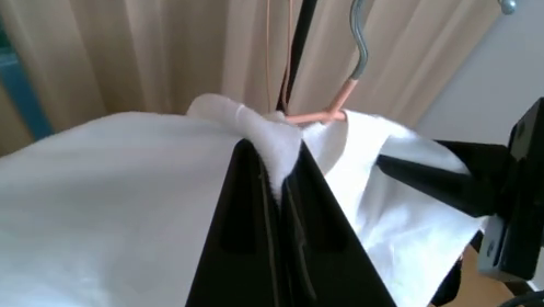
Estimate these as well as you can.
Q: Estimate how far from the lens the spot at pixel [140, 41] is. Report lengths in centimetres.
A: approximately 64.0 cm
Q: whats closer to the camera the spot at pixel [326, 81] or the spot at pixel [255, 42]
A: the spot at pixel [255, 42]
Q: Report the point-to-point distance between the spot at pixel [140, 41] and the spot at pixel [13, 106]. Report lengths in centimetres.
A: approximately 25.7 cm
